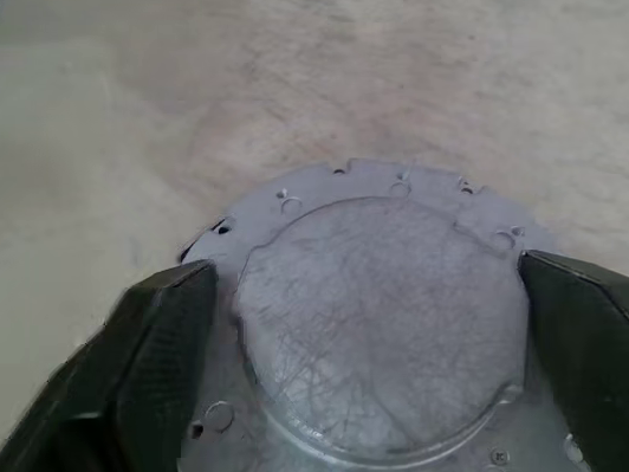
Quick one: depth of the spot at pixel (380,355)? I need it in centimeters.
approx. 8.8 centimeters

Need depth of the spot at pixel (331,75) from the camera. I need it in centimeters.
approx. 18.2 centimeters

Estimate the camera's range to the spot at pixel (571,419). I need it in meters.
approx. 0.076 meters

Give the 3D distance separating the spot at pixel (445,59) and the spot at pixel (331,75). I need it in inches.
approx. 1.8 inches

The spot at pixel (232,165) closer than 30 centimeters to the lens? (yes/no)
yes

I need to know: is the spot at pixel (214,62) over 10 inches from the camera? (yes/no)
no

